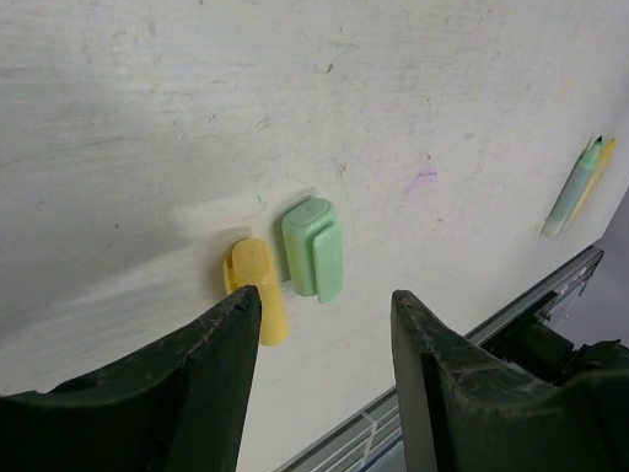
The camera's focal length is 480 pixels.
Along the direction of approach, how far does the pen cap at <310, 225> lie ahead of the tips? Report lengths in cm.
4.0 cm more.

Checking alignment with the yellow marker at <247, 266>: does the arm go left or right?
Looks like left.

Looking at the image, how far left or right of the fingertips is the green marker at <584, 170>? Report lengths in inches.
9.0 in right, approximately.

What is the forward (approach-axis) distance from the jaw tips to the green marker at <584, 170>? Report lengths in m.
Around 0.257 m to go.

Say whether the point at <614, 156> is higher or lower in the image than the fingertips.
The point at <614, 156> is higher in the image.

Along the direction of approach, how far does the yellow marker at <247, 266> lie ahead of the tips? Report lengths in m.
0.019 m ahead.

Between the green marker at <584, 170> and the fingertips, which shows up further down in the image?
The fingertips are further down in the image.

